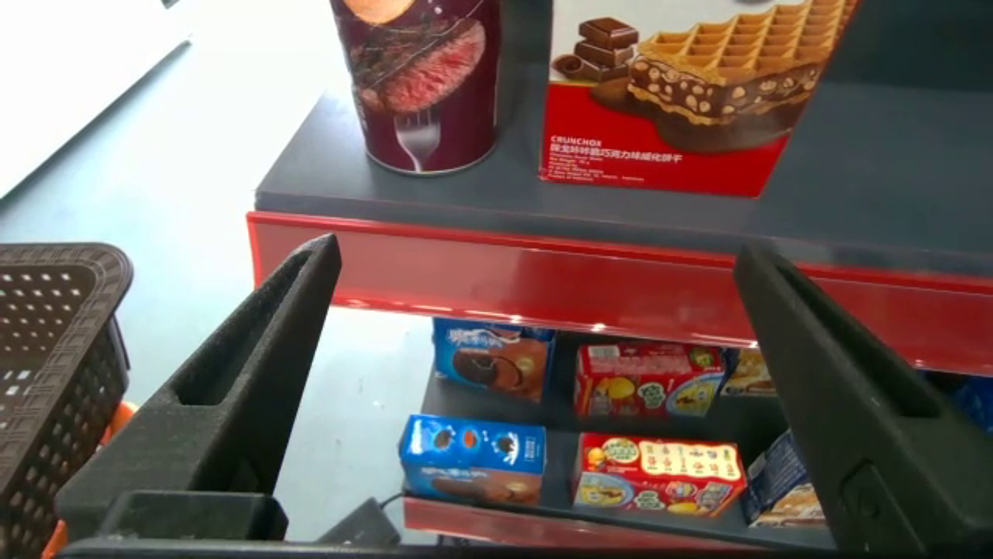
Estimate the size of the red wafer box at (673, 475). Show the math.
Physical size ≈ 15.4 cm
Endpoints: (575, 469), (747, 481)
Size in pixels = √((747 − 575)² + (481 − 469)²) = 172 px
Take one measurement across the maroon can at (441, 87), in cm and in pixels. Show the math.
Physical size ≈ 6.0 cm
Endpoints: (354, 87), (495, 87)
Size in pixels = 495 − 354 = 141 px
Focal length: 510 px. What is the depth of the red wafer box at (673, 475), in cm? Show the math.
Distance = focal length × physical size ÷ size in pixels = 510 × 15.4 ÷ 172 = 45.7 cm
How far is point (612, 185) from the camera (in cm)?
22.6
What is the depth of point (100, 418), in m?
0.28
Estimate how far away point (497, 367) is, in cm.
57.4
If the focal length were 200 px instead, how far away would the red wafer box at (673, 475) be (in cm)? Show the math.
Distance = focal length × physical size ÷ size in pixels = 200 × 15.4 ÷ 172 = 17.9 cm
